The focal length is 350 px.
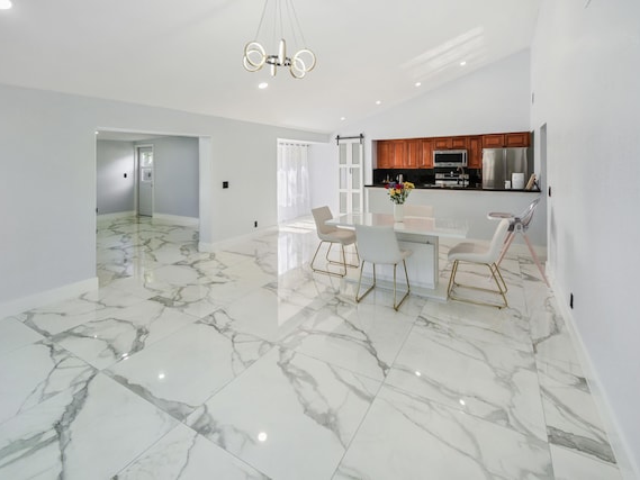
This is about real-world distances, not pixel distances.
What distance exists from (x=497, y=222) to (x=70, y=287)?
6195mm

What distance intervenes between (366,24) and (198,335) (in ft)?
12.4

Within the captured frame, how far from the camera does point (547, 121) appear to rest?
4.39 meters

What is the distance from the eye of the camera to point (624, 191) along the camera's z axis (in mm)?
1731

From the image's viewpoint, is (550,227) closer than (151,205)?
Yes

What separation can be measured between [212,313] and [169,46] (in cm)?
262

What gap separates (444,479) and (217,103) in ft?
16.9

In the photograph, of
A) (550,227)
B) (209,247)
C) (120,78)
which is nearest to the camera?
(120,78)

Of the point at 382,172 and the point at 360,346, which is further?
the point at 382,172

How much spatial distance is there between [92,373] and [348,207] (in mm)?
7393

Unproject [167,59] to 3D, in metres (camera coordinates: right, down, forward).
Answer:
(-1.57, -1.86, 3.52)

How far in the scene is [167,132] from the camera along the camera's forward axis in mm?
4817

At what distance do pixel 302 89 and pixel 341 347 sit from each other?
4.18m

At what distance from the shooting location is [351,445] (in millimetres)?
1777

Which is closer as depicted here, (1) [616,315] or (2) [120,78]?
(1) [616,315]

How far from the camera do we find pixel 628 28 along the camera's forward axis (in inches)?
65.5

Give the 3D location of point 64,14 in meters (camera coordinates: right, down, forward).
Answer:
(-1.87, -1.66, 2.50)

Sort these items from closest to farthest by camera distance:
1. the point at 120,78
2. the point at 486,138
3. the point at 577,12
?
the point at 577,12 < the point at 120,78 < the point at 486,138

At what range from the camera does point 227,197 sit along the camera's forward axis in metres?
6.14

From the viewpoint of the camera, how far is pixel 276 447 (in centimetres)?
175

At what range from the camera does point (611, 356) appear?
1905 mm

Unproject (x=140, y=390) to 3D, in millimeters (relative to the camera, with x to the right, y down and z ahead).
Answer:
(-1156, 966, 2202)

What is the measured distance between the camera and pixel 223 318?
3268 millimetres
